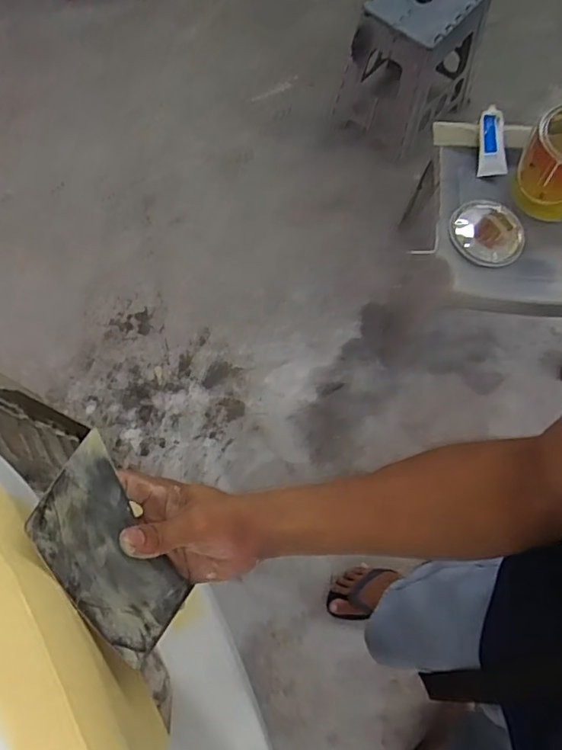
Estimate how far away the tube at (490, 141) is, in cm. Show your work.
Endpoints: (492, 105), (492, 177)
Physical span ≈ 14.7 cm
Apparent span = 177 − 105 = 72 px
Focal length ≈ 570 px
Depth = focal length × physical span / apparent span = 570 × 14.7 / 72 = 116.4 cm
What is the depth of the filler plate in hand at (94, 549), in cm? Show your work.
Endpoints: (57, 476), (159, 640)
Physical span ≈ 12.7 cm
Apparent span = √((159 − 57)² + (640 − 476)²) = 193 px
Depth = focal length × physical span / apparent span = 570 × 12.7 / 193 = 37.5 cm
